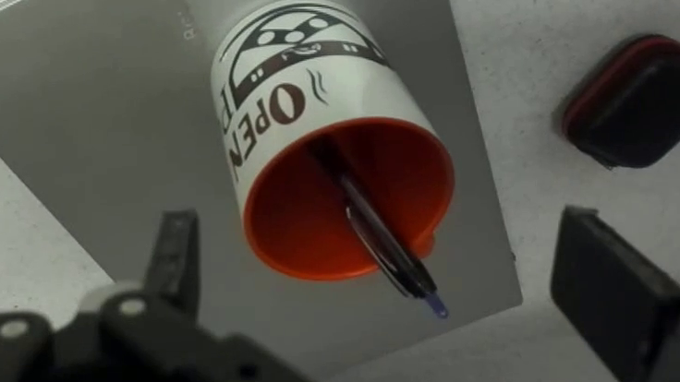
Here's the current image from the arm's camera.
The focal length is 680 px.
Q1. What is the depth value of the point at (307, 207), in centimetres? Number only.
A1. 30

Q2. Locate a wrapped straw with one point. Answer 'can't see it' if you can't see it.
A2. can't see it

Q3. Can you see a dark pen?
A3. Yep

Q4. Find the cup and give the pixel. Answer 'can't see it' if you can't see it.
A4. (313, 87)

